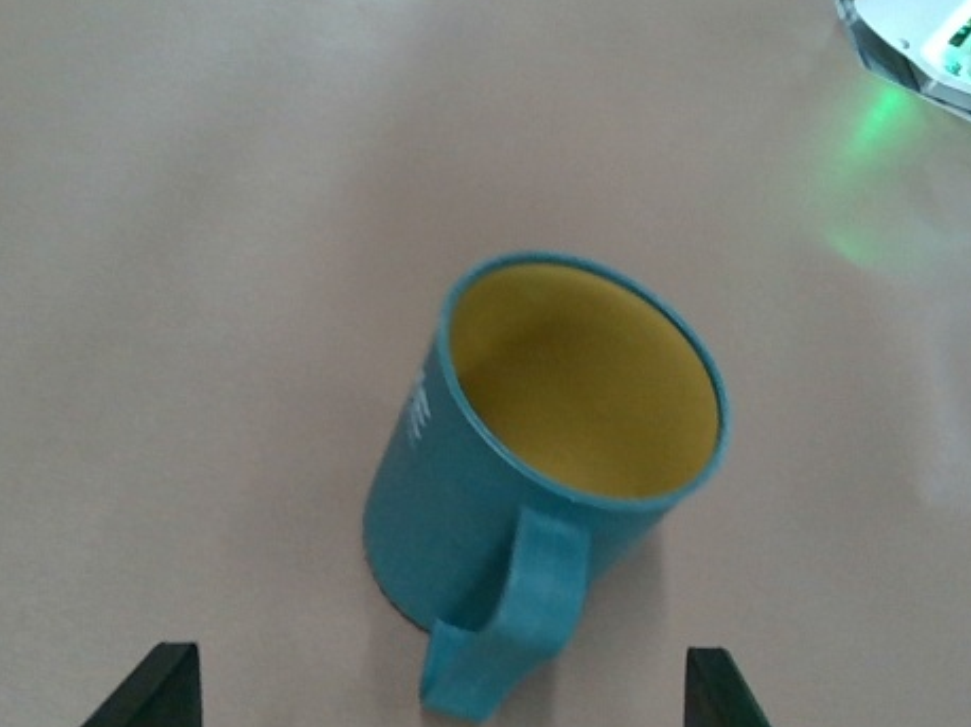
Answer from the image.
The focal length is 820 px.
The lateral offset of the cup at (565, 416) from the gripper fingertips is 32 millimeters to the right.
Only counting the approach direction, the cup is forward of the fingertip plane by 104 millimeters.
In tool coordinates, the vertical delta from the gripper's pointing axis to the cup is 33 millimeters up.
